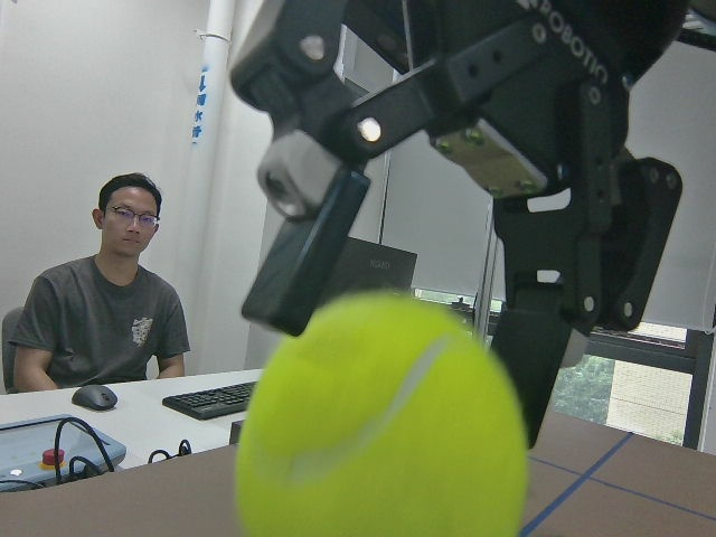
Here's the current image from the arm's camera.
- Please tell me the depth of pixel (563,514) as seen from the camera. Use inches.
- 26.8 inches
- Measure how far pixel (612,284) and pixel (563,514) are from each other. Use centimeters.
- 64.3 centimeters
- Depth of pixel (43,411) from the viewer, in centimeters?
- 106.7 centimeters
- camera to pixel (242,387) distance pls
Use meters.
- 1.391 meters
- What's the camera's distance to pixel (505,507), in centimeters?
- 11.9 centimeters
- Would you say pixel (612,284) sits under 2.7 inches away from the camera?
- no
